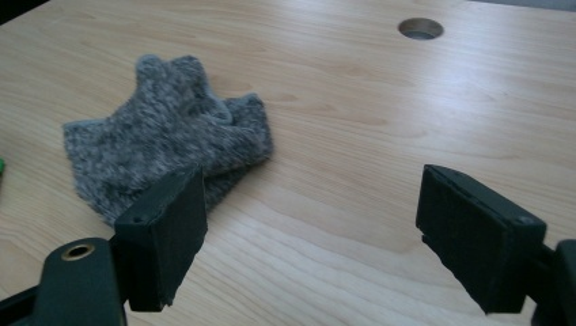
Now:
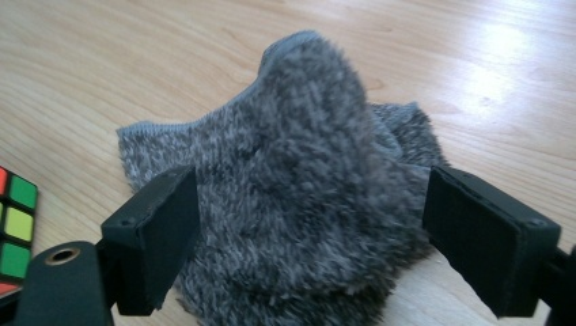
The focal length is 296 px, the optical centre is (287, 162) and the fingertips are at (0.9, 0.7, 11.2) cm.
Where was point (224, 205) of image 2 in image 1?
[112, 151]
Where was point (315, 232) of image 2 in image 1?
[151, 155]
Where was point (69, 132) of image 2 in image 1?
[34, 134]
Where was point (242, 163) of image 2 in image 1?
[127, 131]
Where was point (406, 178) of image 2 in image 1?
[215, 129]
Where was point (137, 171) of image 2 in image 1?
[72, 147]
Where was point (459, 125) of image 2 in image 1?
[293, 107]
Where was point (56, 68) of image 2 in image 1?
[26, 95]
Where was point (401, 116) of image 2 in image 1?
[242, 102]
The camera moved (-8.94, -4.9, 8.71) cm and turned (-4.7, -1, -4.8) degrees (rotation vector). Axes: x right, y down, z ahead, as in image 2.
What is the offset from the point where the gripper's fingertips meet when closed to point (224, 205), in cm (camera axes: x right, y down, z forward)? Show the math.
Match in image 1: (112, 151)
Lens distortion: small
Corrected for the turn = (112, 151) rotated by (4.7, 1, 4.8) degrees = (120, 112)
Parallax in x = 120 - 224 = -104 px
Pixels from centre = 120 - 287 = -167 px
Depth = (focal length * move right - pixels from centre * move ahead) / parallax = (296 * (-8.94) - (-167) * 8.71) / (-104) = (-2646.24 - (-1454.57)) / (-104) = -1191.67 / (-104) = 11.5 cm
Right of the camera = (x - centre x) * depth / focal length = (224 - 287) * 11.5 / 296 = -2.4 cm
Down from the camera = (y - centre y) * depth / focal length = (205 - 162) * 11.5 / 296 = 1.7 cm
From the fingertips = (right, down, depth) - fingertips = (-2.4, 1.7, 11.5) - (0.9, 0.7, 11.2) = (-3.3, 1.0, 0.3) cm
Between the fingers? maybe
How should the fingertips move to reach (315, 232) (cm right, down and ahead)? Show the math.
Match in image 1: (151, 155)
Lens distortion: small
Corrected for the turn = (151, 155) rotated by (4.7, 1, 4.8) degrees = (158, 120)
Parallax in x = 158 - 315 = -157 px
Pixels from centre = 158 - 287 = -129 px
Depth = (focal length * move right - pixels from centre * move ahead) / parallax = (296 * (-8.94) - (-129) * 8.71) / (-157) = (-2646.24 - (-1123.59)) / (-157) = -1522.65 / (-157) = 9.7 cm
Right of the camera = (x - centre x) * depth / focal length = (315 - 287) * 9.7 / 296 = 0.9 cm
Down from the camera = (y - centre y) * depth / focal length = (232 - 162) * 9.7 / 296 = 2.3 cm
From the fingertips = (right, down, depth) - fingertips = (0.9, 2.3, 9.7) - (0.9, 0.7, 11.2) = (0.0, 1.6, -1.5) cm
Between the fingers? maybe
